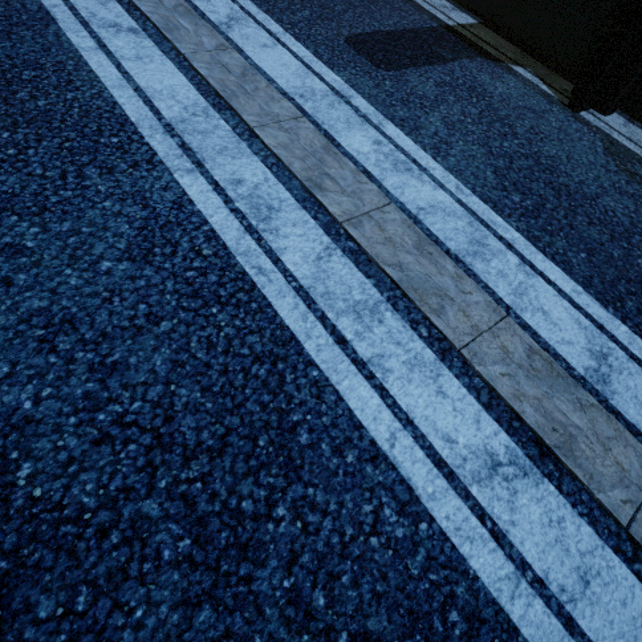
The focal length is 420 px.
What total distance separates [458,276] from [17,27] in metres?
4.36

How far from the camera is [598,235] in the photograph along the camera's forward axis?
3727mm

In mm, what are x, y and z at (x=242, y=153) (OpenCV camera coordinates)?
(-635, -1368, 3395)

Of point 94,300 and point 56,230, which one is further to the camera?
point 56,230

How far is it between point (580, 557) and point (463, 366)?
3.64 feet

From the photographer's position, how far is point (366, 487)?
7.01 ft

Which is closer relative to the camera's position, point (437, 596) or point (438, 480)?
point (437, 596)

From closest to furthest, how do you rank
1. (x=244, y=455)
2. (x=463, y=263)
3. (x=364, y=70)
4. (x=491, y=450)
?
1. (x=244, y=455)
2. (x=491, y=450)
3. (x=463, y=263)
4. (x=364, y=70)

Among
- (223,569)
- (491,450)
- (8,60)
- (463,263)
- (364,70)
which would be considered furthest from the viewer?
(364,70)

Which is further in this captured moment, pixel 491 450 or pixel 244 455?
pixel 491 450

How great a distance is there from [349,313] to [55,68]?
3234mm

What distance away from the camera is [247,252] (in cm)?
281

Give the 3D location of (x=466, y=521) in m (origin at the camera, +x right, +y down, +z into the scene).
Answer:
(0.72, 0.99, 2.14)

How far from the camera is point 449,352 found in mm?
2713

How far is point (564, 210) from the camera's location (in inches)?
151

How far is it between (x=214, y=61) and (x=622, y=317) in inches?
168

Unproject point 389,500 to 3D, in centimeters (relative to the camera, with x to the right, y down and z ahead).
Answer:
(34, 87, 212)

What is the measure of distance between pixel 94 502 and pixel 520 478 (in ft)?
6.88

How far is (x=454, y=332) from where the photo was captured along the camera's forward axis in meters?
2.76

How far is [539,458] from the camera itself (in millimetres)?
2431

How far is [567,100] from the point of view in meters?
5.29

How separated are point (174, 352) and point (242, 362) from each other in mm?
361

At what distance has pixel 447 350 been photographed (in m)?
2.72
